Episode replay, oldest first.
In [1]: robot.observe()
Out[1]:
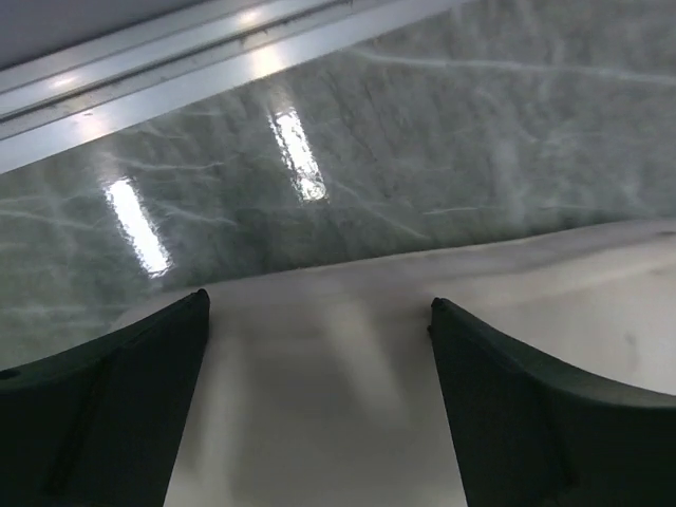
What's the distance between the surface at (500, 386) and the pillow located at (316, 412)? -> 7.9 centimetres
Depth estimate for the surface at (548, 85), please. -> 22.3 centimetres
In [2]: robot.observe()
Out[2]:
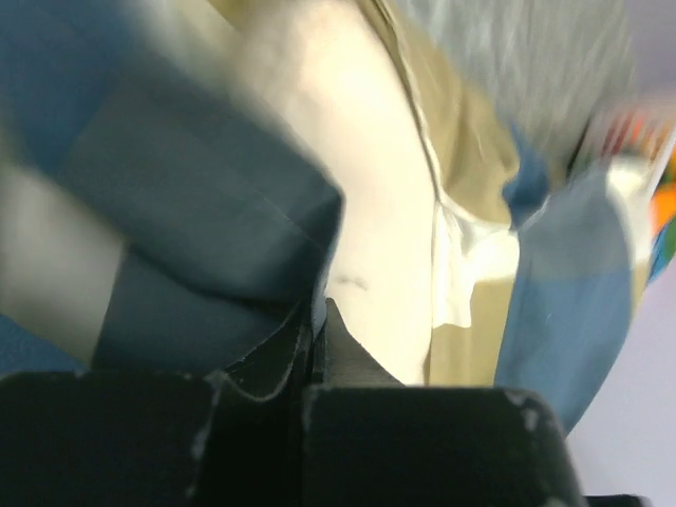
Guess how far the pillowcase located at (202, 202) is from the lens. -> 15.0 centimetres
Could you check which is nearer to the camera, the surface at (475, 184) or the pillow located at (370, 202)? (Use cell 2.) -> the pillow located at (370, 202)
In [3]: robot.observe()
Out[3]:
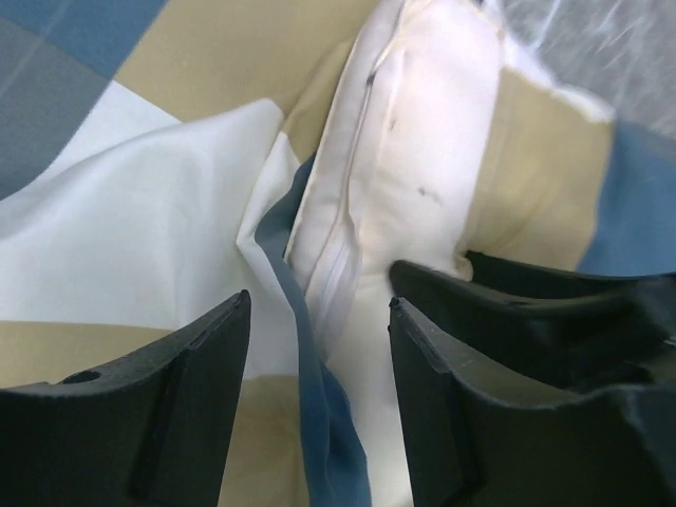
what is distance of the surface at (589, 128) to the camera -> 23.0 centimetres
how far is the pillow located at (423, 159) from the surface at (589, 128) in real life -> 11.1 centimetres
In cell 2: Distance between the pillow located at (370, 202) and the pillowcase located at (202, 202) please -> 9.3 centimetres
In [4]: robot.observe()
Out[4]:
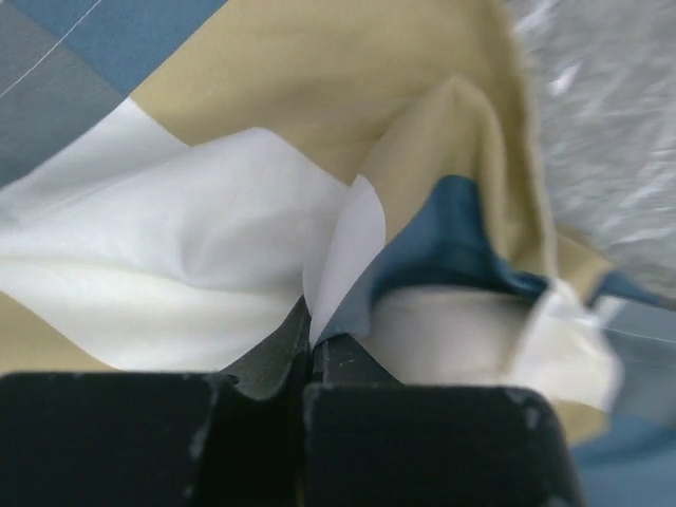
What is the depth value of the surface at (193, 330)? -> 20.0 centimetres
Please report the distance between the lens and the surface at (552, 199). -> 26.7 centimetres
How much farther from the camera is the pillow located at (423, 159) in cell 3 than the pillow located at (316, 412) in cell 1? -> 4.6 centimetres
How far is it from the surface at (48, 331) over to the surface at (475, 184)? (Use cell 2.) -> 25.2 centimetres
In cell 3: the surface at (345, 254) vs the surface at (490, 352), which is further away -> the surface at (345, 254)
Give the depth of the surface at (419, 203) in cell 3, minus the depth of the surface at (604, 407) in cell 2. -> -52.9 centimetres
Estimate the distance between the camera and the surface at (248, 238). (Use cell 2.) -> 15.4 centimetres
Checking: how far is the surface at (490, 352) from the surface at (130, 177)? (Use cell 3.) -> 17.5 centimetres
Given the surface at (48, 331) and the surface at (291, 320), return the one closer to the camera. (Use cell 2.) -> the surface at (291, 320)
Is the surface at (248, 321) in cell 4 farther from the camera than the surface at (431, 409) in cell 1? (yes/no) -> yes
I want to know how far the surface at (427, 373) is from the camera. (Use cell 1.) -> 15.4 centimetres
